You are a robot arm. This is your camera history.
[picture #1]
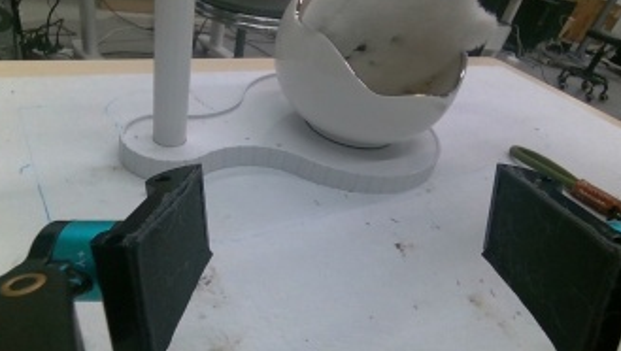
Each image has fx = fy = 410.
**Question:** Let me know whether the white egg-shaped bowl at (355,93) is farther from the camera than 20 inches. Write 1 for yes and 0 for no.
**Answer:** 0

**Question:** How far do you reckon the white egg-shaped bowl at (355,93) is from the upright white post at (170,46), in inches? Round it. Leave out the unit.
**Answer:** 4

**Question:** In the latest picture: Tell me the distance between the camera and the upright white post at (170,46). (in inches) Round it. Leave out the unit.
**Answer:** 9

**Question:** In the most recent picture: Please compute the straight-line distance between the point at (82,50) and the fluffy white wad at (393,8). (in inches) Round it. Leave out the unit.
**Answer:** 70

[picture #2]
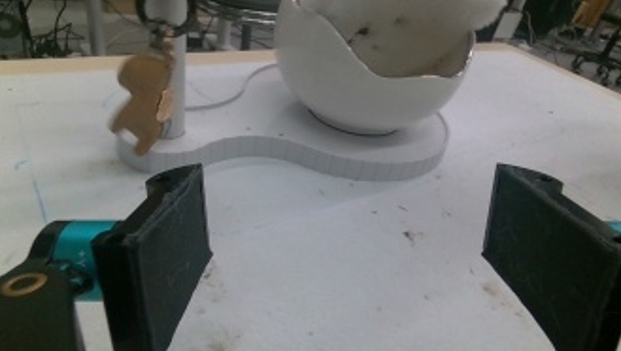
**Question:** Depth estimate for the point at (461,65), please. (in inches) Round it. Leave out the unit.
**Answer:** 11

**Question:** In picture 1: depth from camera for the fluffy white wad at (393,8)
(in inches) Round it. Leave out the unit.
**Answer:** 10

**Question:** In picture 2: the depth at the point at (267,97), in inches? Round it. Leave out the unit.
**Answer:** 13

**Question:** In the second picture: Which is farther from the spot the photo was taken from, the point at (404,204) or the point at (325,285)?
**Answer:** point at (404,204)

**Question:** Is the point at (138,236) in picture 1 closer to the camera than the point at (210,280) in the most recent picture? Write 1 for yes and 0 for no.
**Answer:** 1

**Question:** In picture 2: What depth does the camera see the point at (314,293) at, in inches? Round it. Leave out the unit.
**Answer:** 8

